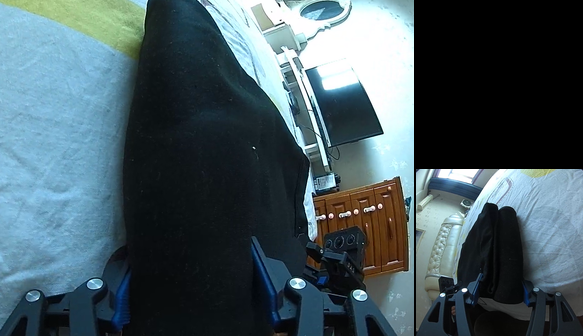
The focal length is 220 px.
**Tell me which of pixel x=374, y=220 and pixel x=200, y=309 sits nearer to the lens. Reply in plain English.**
Pixel x=200, y=309 is nearer the lens.

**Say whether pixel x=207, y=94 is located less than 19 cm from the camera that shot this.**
yes

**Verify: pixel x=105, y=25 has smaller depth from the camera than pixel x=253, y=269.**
no

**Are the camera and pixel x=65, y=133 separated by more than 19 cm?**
no

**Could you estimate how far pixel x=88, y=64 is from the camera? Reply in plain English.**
Approximately 11.0 cm.

